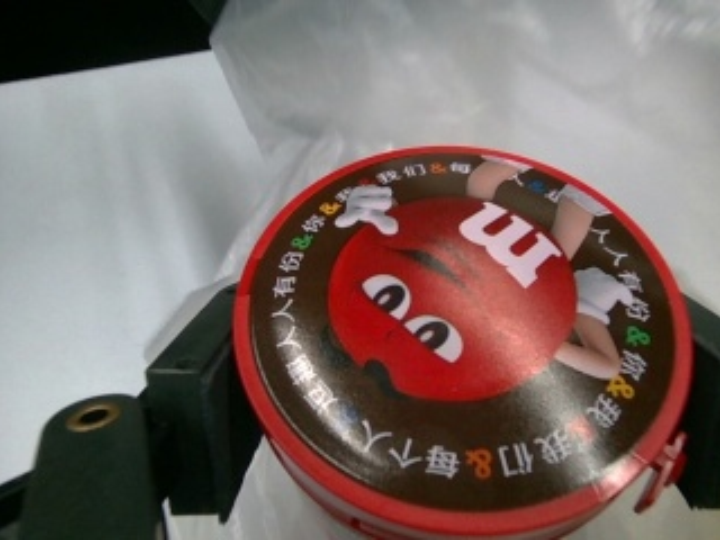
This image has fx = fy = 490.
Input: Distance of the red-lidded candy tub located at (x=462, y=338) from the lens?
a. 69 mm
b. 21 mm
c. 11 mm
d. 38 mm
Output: a
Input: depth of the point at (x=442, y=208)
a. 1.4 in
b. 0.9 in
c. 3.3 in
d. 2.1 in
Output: c
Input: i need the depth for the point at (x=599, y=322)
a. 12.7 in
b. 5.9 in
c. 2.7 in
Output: c
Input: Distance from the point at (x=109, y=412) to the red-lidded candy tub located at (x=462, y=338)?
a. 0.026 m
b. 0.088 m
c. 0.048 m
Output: c
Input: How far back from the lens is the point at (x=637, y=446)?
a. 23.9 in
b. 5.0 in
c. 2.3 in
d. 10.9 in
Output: c
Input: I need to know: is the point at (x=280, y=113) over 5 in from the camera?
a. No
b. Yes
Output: b
